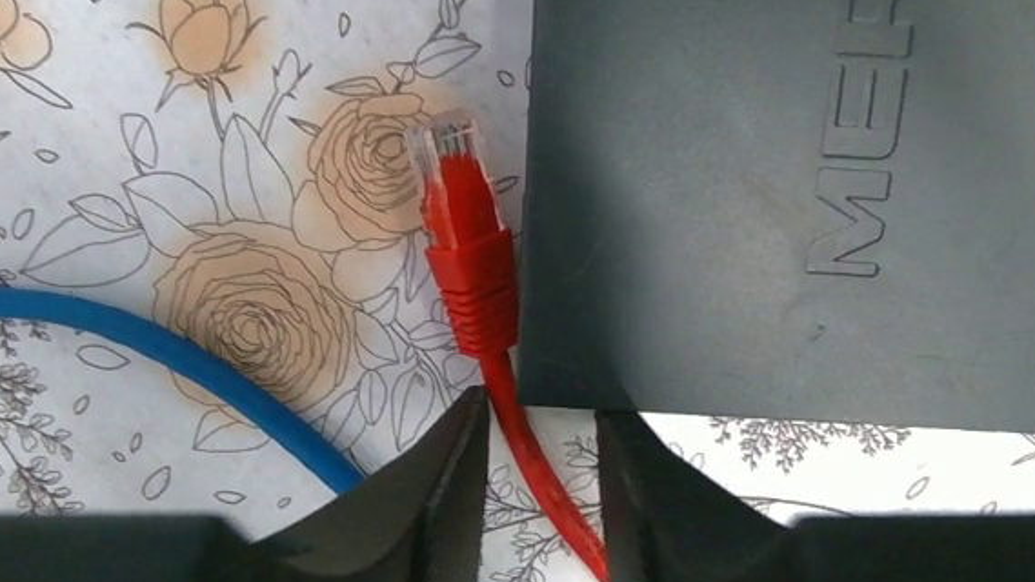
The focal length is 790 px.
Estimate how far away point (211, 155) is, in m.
0.143
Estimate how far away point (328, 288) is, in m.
0.148
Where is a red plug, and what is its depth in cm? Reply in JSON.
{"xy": [470, 251], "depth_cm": 13.3}
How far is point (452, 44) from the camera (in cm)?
13.7
